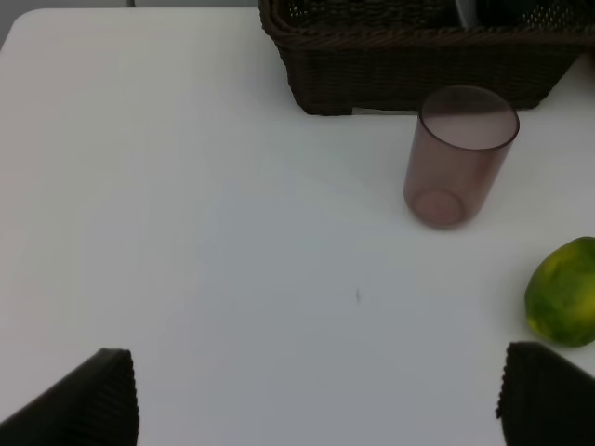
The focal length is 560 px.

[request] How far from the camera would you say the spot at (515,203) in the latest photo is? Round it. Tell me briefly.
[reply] Roughly 46 centimeters from the viewpoint.
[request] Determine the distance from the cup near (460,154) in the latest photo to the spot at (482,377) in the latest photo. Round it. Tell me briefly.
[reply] Straight line: 14 centimeters.
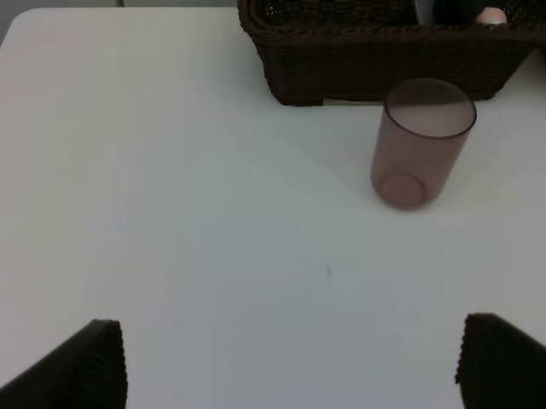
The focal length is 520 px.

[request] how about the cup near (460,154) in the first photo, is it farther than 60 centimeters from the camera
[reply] nope
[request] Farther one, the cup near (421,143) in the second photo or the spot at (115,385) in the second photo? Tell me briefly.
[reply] The cup near (421,143) in the second photo lies farther out.
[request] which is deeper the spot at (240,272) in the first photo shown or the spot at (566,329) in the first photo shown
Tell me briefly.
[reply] The spot at (240,272) in the first photo shown sits farther back.
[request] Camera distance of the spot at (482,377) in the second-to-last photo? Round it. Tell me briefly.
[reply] Close to 37 centimeters.
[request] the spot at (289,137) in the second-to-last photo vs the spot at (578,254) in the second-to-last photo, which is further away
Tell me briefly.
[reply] The spot at (289,137) in the second-to-last photo is farther.
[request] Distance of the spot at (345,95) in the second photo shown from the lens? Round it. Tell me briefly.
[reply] I'd estimate 51 centimeters.
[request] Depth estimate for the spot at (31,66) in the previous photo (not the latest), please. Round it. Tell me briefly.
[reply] 56 centimeters.
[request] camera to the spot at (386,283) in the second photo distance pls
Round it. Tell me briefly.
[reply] About 40 centimeters from the camera.
